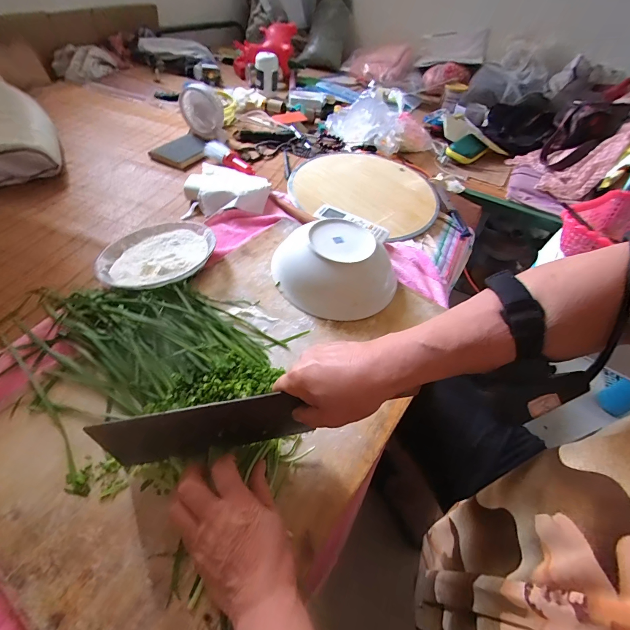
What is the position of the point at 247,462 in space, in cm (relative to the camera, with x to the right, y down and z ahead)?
(-7.3, 15.9, 34.9)

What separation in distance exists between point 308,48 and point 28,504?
1.993 m

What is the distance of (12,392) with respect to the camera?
1.263 feet

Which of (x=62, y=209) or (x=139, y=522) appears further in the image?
(x=62, y=209)

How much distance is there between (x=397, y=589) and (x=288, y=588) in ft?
1.501

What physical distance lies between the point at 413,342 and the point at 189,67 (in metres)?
1.496

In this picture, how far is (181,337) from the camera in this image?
1.343 feet

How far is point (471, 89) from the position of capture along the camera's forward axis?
1338 millimetres

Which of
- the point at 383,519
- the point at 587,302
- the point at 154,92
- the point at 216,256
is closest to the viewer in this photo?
the point at 587,302

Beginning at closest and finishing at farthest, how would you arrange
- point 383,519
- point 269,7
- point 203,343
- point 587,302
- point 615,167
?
point 587,302 → point 203,343 → point 383,519 → point 615,167 → point 269,7

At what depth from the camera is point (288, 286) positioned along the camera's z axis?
0.505m

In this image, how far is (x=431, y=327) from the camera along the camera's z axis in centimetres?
27.3

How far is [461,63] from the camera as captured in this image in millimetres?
1397

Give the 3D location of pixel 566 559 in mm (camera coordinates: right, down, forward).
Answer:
(153, 148, 197)

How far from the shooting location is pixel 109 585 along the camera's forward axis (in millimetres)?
292

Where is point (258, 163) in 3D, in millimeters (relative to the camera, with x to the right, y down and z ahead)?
(-137, -369, 788)

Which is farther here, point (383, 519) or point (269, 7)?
point (269, 7)

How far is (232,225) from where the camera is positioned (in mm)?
623

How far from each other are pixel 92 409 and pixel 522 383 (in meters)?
0.446

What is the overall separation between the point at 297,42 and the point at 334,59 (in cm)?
20.4

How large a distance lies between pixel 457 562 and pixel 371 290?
1.110 feet

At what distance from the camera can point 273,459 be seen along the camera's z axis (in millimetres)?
362

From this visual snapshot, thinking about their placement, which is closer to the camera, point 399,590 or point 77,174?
point 399,590
